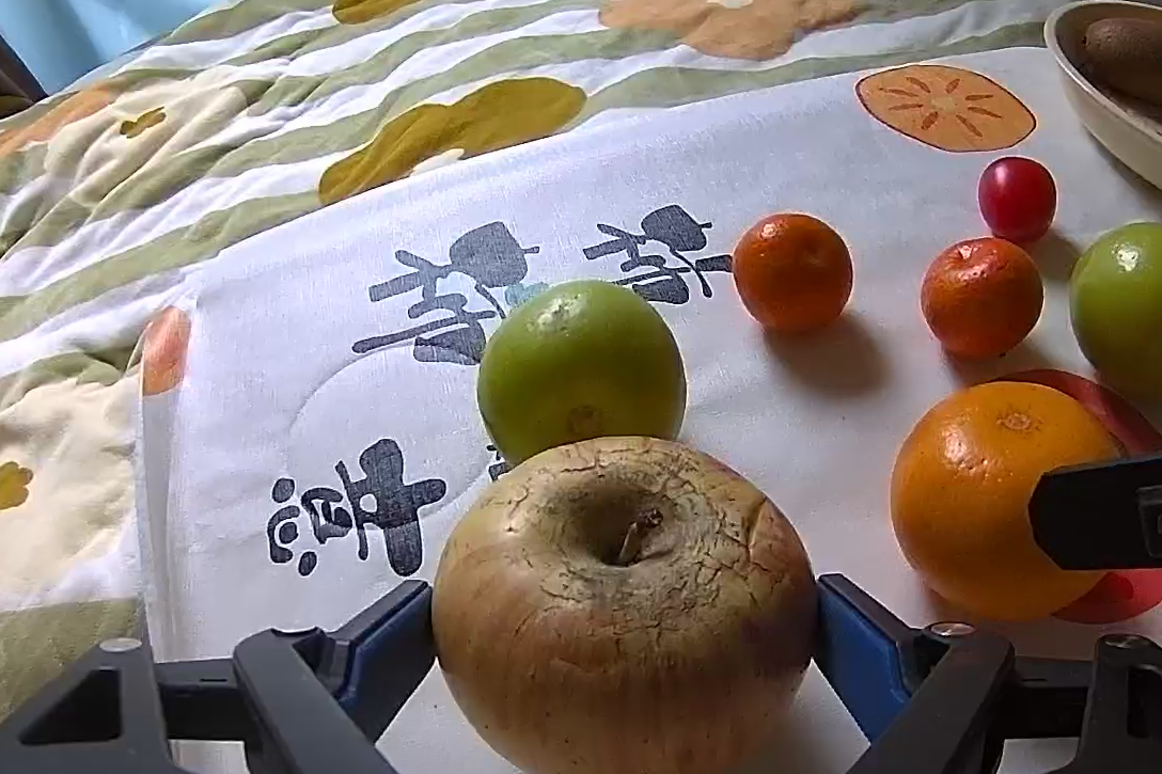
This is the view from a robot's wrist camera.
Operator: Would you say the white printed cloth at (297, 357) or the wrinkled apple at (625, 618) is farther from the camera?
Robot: the white printed cloth
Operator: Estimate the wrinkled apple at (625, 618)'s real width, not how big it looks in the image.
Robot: 6.4 cm
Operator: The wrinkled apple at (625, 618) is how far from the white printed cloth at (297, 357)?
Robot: 18.7 cm
